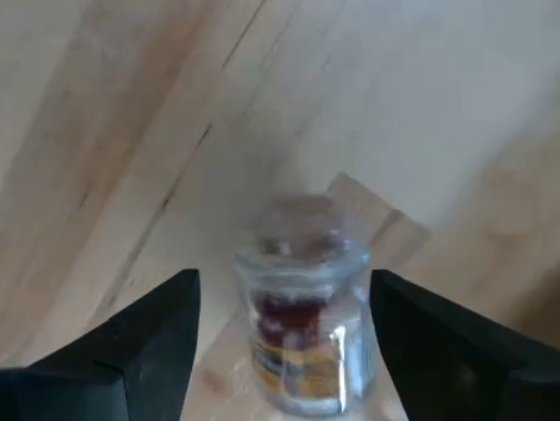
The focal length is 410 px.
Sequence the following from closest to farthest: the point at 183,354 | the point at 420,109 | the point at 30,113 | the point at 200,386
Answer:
the point at 183,354 < the point at 30,113 < the point at 420,109 < the point at 200,386

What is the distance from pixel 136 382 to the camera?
0.061m

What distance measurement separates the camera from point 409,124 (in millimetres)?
133

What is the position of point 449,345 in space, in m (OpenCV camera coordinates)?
(0.029, 0.024, 0.073)

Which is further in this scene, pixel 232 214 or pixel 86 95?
pixel 232 214

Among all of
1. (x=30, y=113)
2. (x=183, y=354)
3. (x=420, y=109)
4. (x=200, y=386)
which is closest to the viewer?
(x=183, y=354)

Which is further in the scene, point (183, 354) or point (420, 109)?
point (420, 109)

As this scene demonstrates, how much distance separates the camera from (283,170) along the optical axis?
0.430ft

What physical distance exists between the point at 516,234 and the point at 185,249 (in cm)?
12.3

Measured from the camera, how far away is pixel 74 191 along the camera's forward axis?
12.0 cm

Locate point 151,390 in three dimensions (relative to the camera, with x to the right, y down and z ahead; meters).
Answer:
(-0.022, 0.031, 0.067)

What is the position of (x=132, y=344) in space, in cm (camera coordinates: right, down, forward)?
(-2.4, 2.2, 6.4)

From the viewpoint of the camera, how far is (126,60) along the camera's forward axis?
0.110 meters

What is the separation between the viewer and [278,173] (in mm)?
131

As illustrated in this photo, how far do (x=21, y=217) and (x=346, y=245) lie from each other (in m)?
0.107

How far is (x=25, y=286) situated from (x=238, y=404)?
0.095 metres

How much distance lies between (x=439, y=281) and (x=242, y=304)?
77mm

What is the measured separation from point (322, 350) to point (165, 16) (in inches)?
4.10

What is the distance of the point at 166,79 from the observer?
0.114 meters

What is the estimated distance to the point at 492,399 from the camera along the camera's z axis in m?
0.063

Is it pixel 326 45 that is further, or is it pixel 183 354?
pixel 326 45

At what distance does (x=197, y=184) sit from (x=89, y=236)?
0.039 meters

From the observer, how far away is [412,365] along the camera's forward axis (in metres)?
0.085
